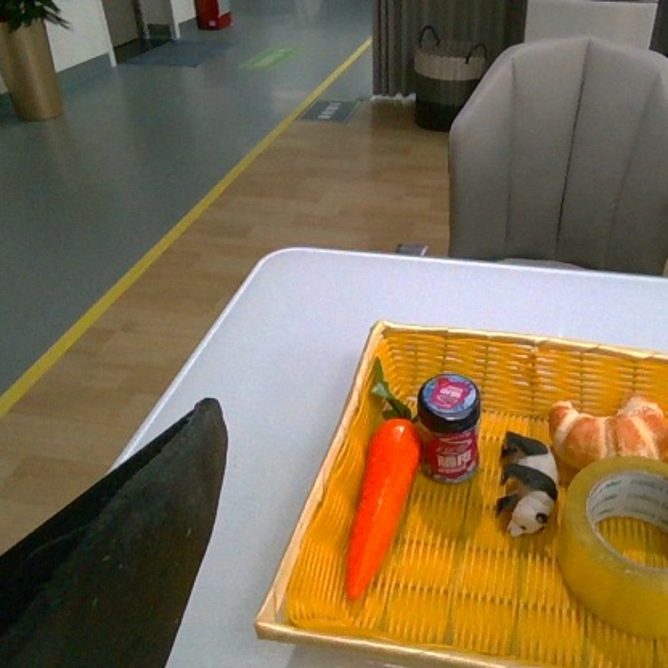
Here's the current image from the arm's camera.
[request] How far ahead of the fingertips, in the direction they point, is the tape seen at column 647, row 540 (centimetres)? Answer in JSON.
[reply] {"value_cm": 23.5}
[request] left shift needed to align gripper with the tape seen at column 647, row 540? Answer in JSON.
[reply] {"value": false}
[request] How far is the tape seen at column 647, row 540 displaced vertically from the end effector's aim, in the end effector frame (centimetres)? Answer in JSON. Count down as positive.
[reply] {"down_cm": 32.2}
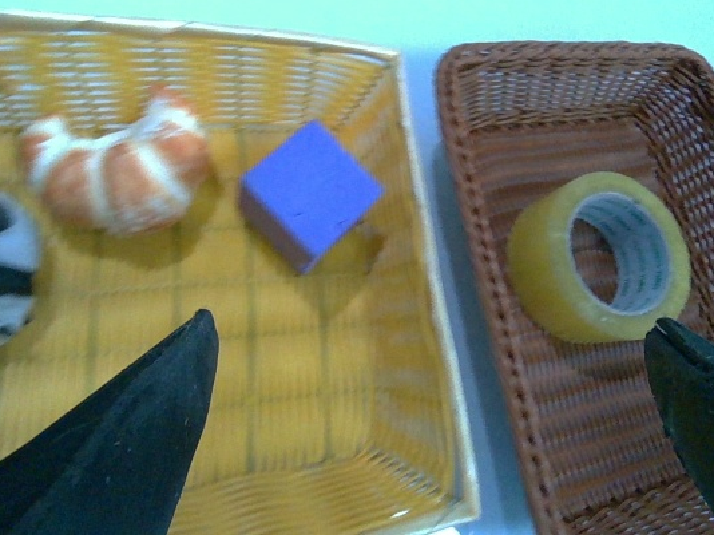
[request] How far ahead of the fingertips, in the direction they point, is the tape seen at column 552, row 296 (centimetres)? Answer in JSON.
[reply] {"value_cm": 18.2}
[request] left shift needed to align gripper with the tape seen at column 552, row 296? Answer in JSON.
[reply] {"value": false}
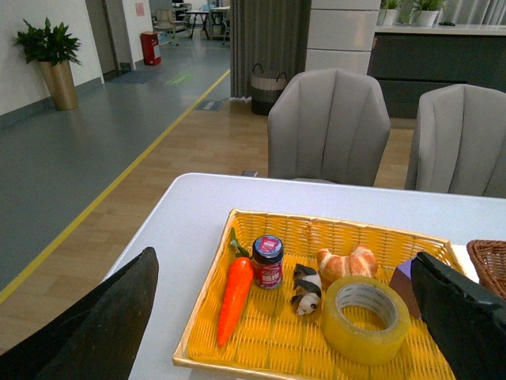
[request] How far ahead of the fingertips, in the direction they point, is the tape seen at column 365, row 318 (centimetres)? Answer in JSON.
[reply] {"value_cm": 23.3}
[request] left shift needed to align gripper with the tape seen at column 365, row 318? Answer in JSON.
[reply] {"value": false}
